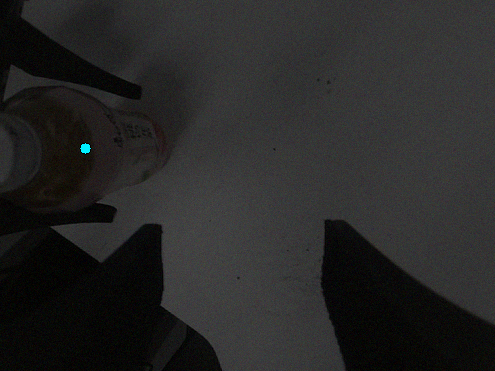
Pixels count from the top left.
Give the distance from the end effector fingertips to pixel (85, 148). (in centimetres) 9.9
